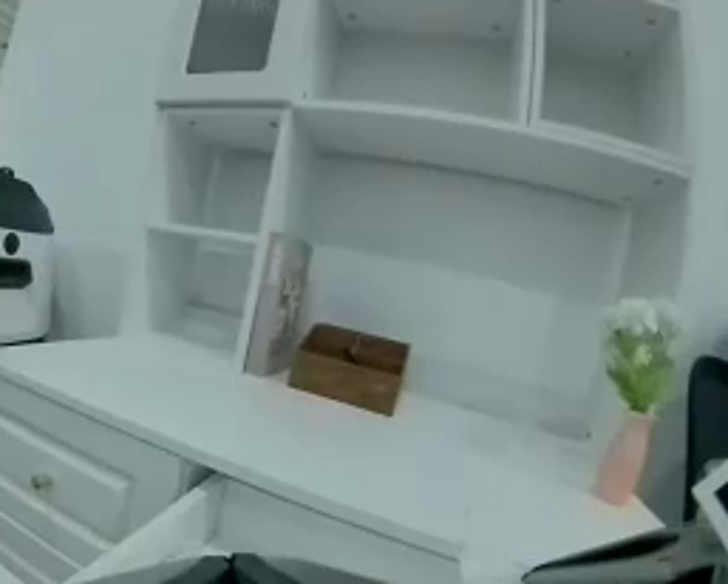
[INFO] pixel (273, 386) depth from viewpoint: 0.713 m.
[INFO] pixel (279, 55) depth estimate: 0.757 m.
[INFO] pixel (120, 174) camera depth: 1.058 m.
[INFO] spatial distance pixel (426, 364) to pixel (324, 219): 0.395 m.
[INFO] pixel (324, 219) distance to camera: 0.994 m.
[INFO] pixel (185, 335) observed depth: 0.929 m.
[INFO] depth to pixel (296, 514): 0.386 m.
